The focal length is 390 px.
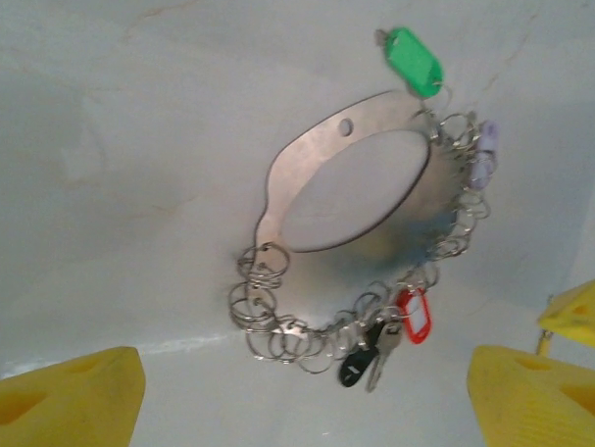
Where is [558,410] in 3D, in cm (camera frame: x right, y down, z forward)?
(4.3, 3.1, 6.3)

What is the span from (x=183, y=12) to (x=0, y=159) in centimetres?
8.2

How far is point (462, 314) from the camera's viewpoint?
303 millimetres

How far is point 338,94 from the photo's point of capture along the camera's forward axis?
0.19 metres

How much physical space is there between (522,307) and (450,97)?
232 mm

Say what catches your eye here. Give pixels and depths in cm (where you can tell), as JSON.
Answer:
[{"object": "silver key", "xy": [379, 356], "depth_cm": 25.6}, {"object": "red tag", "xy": [415, 314], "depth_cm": 26.8}, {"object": "green tag", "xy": [414, 61], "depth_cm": 21.0}, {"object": "keyring", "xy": [350, 183]}]

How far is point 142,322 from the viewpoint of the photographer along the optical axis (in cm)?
16.3

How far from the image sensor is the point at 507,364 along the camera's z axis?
0.08m

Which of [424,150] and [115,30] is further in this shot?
[424,150]

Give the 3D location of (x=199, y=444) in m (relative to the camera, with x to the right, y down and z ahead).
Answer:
(-0.050, 0.112, 0.194)

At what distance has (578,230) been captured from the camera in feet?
1.29

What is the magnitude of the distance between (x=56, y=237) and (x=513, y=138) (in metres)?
0.30

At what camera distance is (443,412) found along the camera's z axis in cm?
32.5

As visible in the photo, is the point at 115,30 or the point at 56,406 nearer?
the point at 56,406

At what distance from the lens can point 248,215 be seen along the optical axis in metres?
0.18

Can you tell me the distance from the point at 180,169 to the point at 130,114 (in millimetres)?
28

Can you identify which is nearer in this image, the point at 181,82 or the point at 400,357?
the point at 181,82

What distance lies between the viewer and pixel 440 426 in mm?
327
